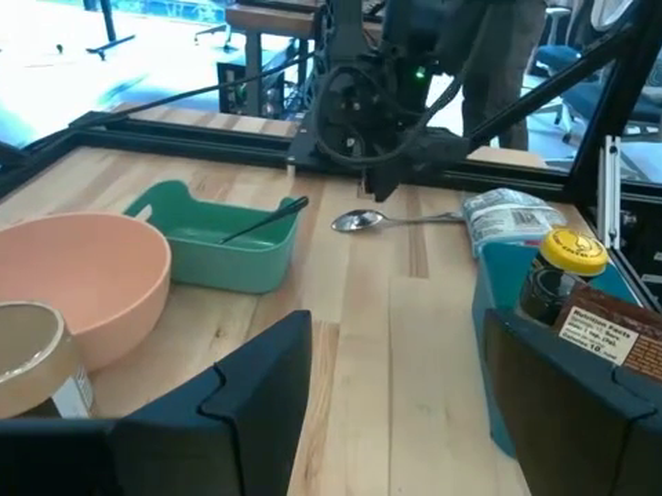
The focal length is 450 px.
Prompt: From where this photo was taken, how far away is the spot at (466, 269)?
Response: 0.484m

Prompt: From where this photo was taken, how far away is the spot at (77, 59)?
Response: 3.717m

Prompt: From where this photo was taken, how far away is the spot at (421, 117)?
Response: 0.417m

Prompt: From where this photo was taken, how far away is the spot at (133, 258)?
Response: 0.386m

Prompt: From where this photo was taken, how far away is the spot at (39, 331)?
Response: 0.247m

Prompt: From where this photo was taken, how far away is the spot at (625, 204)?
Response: 0.620m

